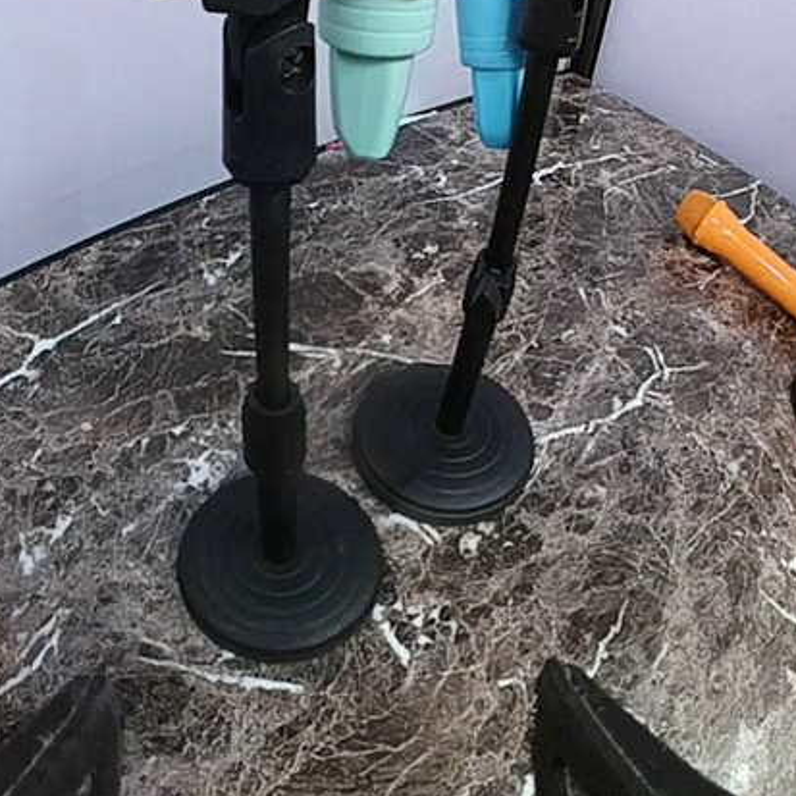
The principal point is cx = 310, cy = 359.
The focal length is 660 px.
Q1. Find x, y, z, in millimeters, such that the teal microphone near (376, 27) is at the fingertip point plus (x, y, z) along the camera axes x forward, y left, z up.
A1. (61, -14, 138)

